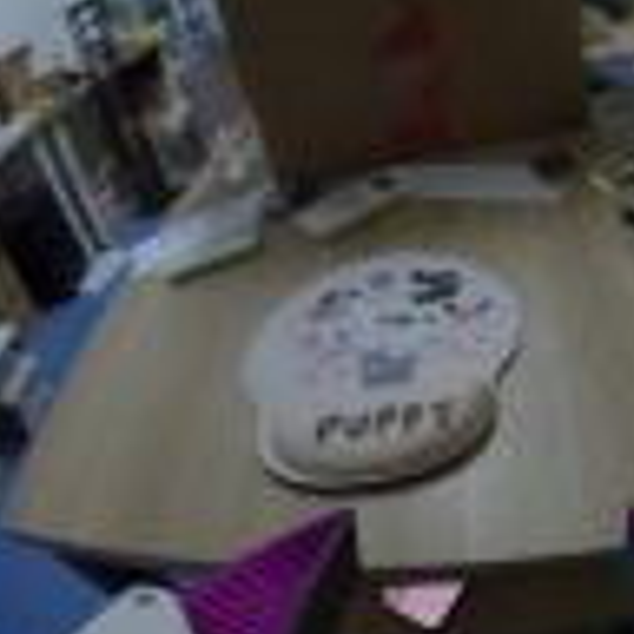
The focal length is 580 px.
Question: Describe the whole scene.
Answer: A light wooden table holds a pale mouse pad with a padded wrist rest and small printed designs. Behind it are a brown cardboard surface with red marks, a pale remote-like object and some white flat items. The blurry background shows a blue floor and another cluttered table, and a purple ridged gripper finger reaches in from below.

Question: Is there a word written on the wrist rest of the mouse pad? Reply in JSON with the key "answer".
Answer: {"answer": "yes"}

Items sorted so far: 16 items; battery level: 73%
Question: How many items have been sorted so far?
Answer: 16 items

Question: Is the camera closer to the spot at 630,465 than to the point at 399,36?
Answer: Yes

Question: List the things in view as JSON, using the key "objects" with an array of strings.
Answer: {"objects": ["wooden table", "mouse pad with wrist rest", "brown cardboard with red marks", "pale remote-like object", "white flat items", "purple ridged gripper finger", "pink object at the bottom edge", "cluttered table in the background", "blue floor"]}

